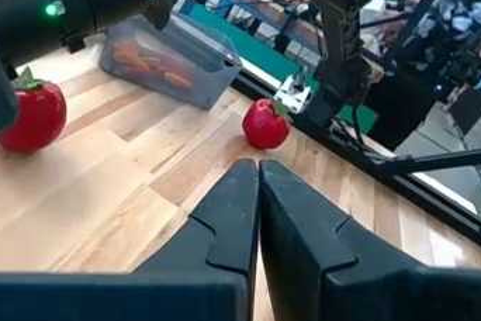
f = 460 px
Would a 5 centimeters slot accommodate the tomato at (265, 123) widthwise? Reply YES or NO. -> NO
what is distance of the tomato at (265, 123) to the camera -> Somewhere near 62.6 centimeters.
